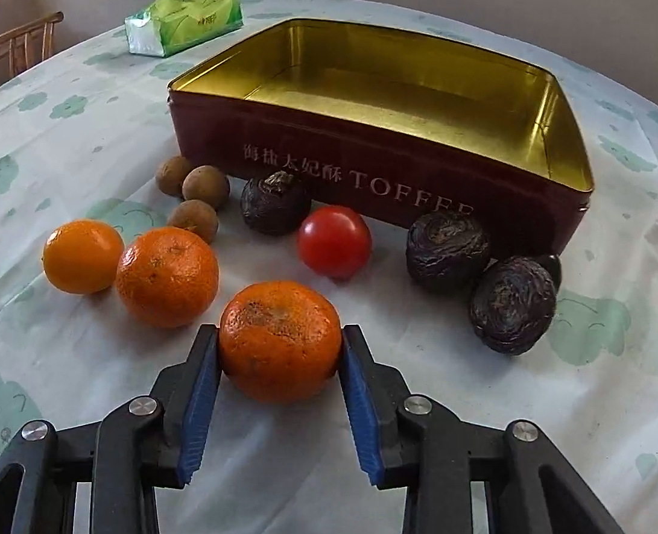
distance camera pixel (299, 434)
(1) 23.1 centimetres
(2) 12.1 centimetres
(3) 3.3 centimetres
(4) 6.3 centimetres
2
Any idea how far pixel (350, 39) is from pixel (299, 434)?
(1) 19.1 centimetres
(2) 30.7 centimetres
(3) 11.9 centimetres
2
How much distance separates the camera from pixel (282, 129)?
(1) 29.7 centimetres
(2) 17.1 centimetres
2
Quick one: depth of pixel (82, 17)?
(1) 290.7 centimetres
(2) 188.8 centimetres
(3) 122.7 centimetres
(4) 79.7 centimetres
3
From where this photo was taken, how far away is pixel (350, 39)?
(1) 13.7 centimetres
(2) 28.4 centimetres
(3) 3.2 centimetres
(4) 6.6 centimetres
2
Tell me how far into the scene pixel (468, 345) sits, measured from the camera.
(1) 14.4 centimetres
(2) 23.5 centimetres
1
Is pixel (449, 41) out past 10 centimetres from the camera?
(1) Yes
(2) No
1
